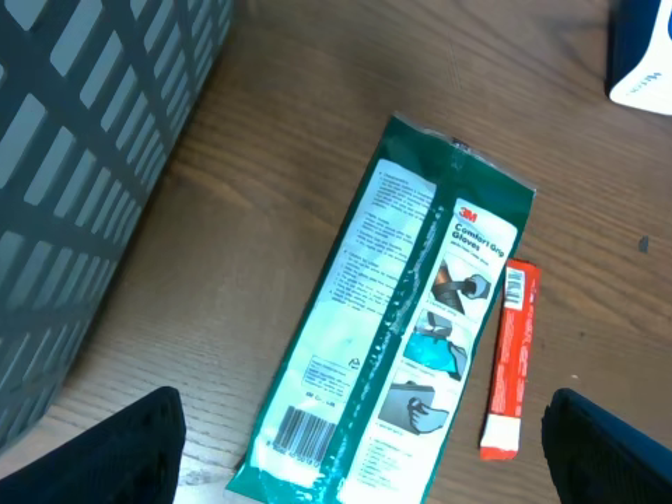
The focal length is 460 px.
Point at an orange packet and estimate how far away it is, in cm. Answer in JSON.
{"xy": [522, 273], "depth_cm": 37.4}
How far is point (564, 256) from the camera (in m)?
0.390
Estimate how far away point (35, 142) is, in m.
0.128
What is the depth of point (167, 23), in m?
0.187
